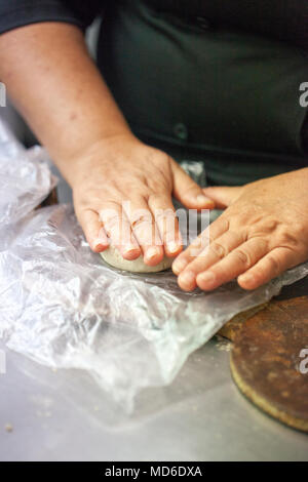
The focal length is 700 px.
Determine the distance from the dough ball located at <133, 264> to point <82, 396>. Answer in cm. 17.9cm.
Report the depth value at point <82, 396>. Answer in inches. 26.9in.
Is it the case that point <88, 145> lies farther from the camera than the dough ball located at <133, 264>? Yes.
